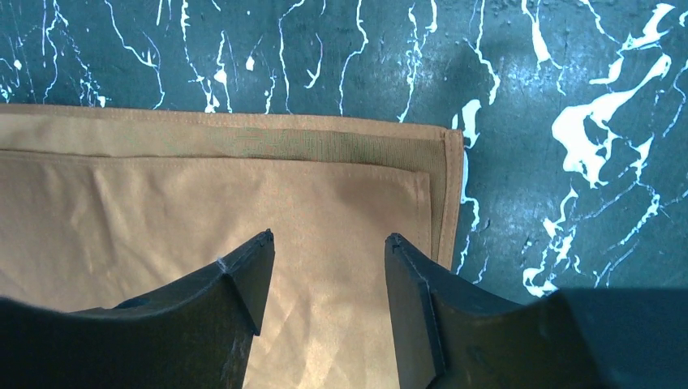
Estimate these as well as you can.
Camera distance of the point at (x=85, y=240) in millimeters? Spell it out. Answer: Two hundred eighty-three millimetres.
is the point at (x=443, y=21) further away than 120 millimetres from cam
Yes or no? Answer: Yes.
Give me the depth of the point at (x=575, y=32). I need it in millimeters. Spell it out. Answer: One hundred forty-nine millimetres.
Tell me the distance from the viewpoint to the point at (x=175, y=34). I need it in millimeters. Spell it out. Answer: Two hundred five millimetres.
